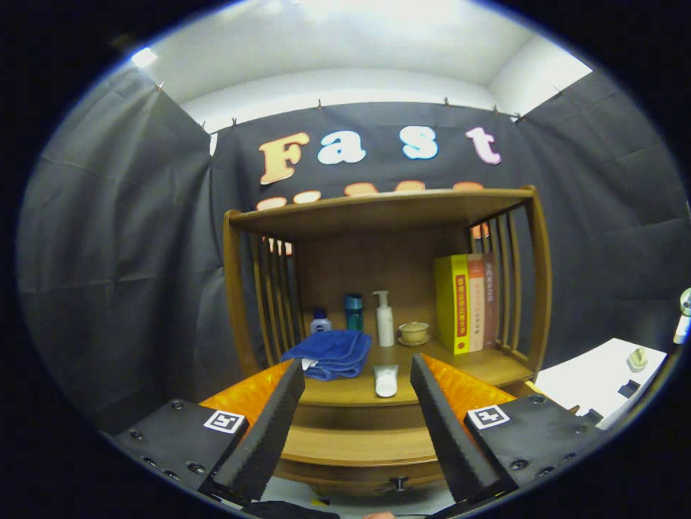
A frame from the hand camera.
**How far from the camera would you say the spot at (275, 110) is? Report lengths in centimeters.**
approx. 93.0 cm

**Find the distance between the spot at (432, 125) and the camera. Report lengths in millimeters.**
approx. 850 mm

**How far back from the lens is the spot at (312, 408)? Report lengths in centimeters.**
approx. 35.9 cm

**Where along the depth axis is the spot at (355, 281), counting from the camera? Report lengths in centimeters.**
approx. 72.4 cm

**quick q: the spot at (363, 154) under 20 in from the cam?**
no

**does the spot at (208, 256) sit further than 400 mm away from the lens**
yes

